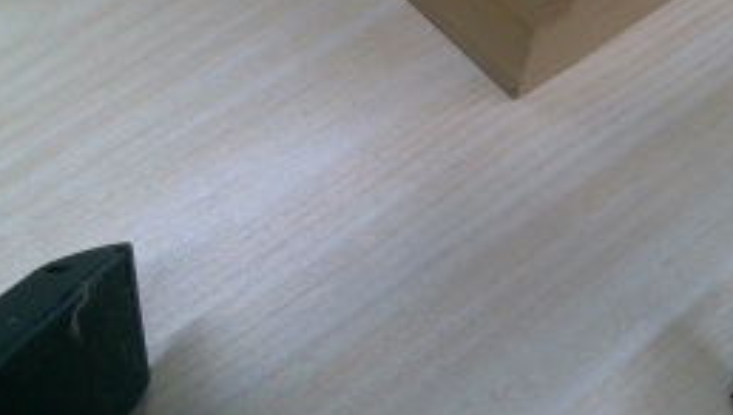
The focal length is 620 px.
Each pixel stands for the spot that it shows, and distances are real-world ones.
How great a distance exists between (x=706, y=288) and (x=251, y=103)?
8.8cm

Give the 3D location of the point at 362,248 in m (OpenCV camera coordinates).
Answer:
(-0.001, 0.007, 0.105)

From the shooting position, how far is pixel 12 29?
13.4 centimetres

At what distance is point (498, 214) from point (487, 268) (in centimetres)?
1.0

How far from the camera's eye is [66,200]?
0.113 metres

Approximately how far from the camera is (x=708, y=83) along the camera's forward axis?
11.8 cm

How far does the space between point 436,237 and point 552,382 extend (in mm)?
30

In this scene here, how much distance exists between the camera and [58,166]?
0.382ft

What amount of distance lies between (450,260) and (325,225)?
2.2 cm

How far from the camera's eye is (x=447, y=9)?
0.123 m

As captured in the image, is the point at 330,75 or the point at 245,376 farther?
the point at 330,75

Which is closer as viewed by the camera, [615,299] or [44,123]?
[615,299]

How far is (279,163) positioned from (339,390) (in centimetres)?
4.3

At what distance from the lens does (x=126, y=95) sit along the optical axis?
12.4cm

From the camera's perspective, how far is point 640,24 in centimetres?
12.7

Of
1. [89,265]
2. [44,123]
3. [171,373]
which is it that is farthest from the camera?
[44,123]

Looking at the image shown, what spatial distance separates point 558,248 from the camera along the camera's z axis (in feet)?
0.339

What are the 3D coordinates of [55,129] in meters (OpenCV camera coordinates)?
(-0.060, -0.015, 0.121)

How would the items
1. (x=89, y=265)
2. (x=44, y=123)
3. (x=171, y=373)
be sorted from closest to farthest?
(x=89, y=265) < (x=171, y=373) < (x=44, y=123)

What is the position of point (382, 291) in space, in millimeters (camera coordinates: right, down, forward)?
(3, 14, 101)

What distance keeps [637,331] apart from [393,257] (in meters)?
0.041

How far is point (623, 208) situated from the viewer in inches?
4.19
